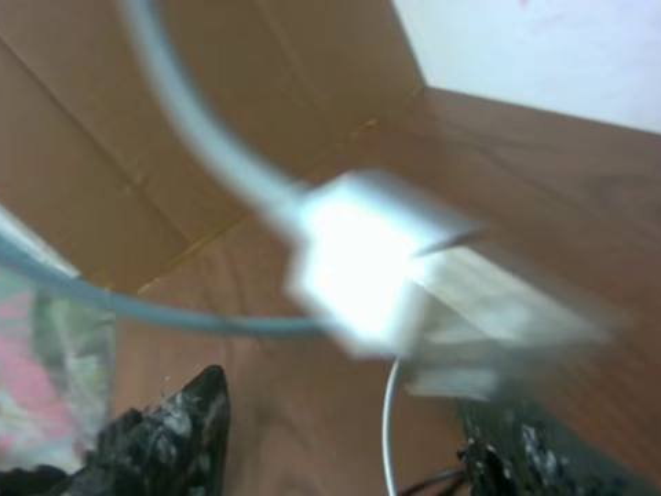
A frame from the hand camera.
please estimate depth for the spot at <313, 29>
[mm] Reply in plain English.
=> The picture puts the spot at <313, 29> at a depth of 833 millimeters.
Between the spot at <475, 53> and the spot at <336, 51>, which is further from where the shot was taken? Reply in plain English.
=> Out of the spot at <336, 51> and the spot at <475, 53>, the one further from the camera is the spot at <336, 51>.
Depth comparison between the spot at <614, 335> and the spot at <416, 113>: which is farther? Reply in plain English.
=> Given the spot at <614, 335> and the spot at <416, 113>, the farther one from the lens is the spot at <416, 113>.
